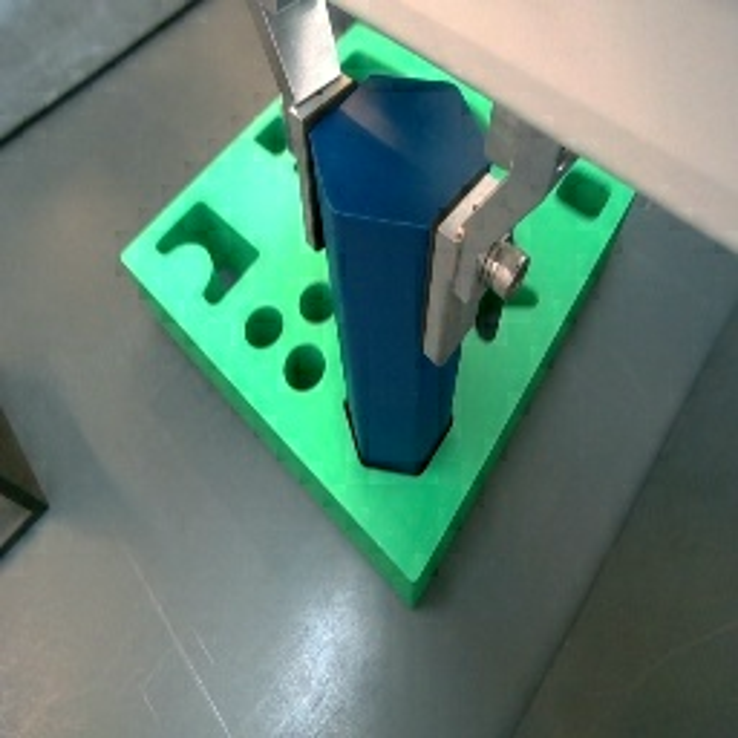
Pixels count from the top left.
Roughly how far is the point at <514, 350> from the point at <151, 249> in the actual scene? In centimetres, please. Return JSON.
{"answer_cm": 22.0}
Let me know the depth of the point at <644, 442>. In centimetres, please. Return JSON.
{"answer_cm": 25.6}
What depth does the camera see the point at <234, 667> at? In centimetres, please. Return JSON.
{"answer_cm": 22.6}
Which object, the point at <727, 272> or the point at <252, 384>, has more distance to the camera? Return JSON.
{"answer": "point at <727, 272>"}
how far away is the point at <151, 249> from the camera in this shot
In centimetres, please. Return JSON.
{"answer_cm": 27.8}
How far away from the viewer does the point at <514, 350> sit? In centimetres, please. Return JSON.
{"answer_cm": 23.1}
